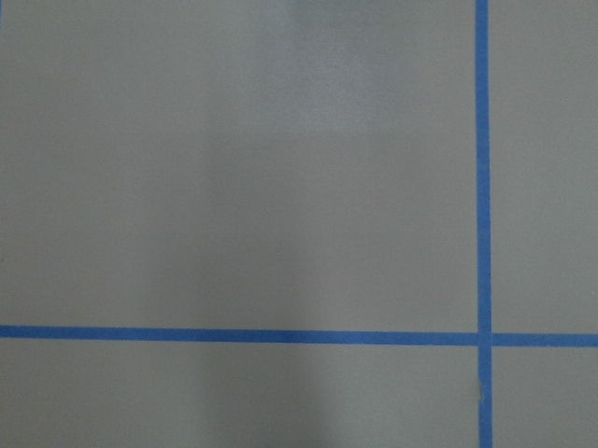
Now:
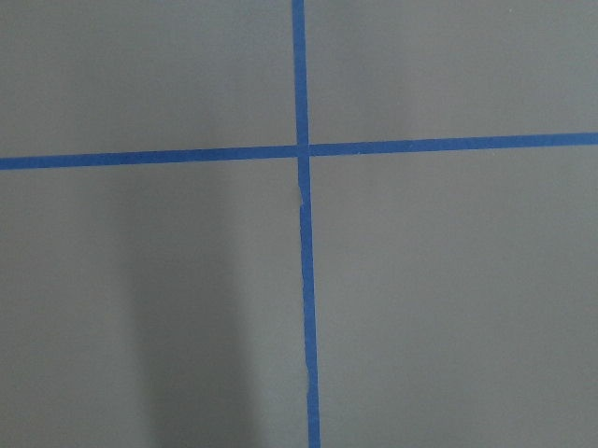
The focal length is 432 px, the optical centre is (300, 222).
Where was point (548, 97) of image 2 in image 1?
out of view
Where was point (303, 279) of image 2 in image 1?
out of view
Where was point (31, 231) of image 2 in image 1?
[163, 407]
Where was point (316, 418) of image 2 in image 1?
out of view
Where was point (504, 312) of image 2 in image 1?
out of view
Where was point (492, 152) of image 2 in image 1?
out of view
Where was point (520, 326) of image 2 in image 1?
out of view
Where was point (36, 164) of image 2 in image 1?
[174, 335]
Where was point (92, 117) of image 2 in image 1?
[235, 288]
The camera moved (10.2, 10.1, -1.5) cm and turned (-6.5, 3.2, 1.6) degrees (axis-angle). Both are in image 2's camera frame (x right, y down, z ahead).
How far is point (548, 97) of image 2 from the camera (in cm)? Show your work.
In image 1: out of view, so can't triangulate
Estimated depth ~ 36.1 cm
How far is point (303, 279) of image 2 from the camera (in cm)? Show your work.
In image 1: out of view, so can't triangulate
Estimated depth ~ 36.6 cm
